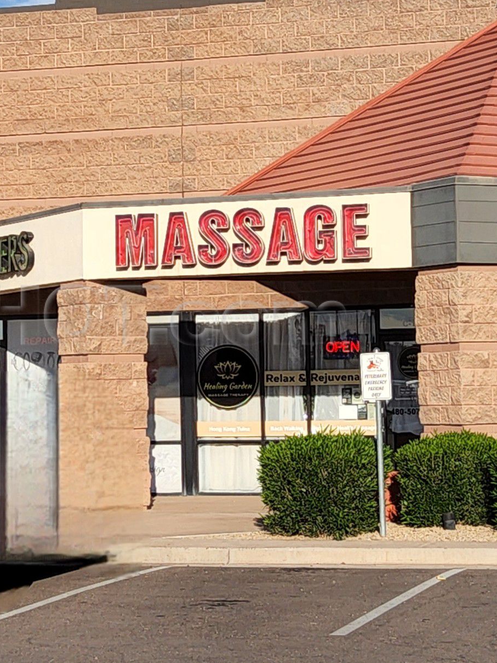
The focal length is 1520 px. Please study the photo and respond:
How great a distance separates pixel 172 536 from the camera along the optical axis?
18345 millimetres

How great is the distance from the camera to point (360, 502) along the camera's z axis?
17.8m

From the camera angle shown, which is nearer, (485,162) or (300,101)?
(485,162)

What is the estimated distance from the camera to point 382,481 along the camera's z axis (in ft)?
56.4

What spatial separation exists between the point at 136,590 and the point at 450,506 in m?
4.68

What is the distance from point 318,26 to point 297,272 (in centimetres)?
575

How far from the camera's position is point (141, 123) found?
24.5 meters

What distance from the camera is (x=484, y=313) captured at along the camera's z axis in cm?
1868

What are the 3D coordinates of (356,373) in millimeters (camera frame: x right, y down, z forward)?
(1681, 658, 23814)

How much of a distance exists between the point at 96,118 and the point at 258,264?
19.1 ft

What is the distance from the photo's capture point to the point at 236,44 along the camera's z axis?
79.9 ft

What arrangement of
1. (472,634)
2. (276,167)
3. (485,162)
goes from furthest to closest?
(276,167)
(485,162)
(472,634)

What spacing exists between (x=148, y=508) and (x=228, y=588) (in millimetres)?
6801

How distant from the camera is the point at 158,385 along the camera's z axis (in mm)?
24404

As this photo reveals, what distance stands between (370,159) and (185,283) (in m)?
4.07

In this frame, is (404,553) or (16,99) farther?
(16,99)

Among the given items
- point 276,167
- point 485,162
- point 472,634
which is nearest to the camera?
point 472,634

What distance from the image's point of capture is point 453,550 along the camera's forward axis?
52.9 feet

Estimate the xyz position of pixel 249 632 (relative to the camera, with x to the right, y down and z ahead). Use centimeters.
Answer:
(1, 239, 1207)

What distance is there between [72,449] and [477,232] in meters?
6.40

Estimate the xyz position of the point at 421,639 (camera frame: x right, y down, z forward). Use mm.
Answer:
(1294, 2315, 11513)

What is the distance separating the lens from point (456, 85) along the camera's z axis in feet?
72.7

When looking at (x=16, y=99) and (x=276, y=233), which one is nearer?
(x=276, y=233)
